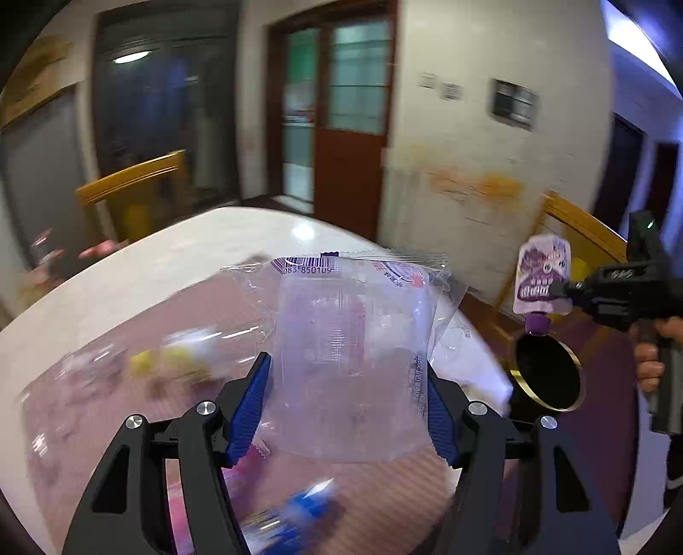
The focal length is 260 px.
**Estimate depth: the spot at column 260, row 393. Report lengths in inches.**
~3.6 in

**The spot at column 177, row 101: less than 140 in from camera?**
Yes

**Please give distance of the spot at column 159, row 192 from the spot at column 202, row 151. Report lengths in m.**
~2.199 m

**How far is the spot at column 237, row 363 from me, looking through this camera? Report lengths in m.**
~0.313 m

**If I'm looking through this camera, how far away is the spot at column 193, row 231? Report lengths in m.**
~0.602 m

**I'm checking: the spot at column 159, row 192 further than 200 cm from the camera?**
No

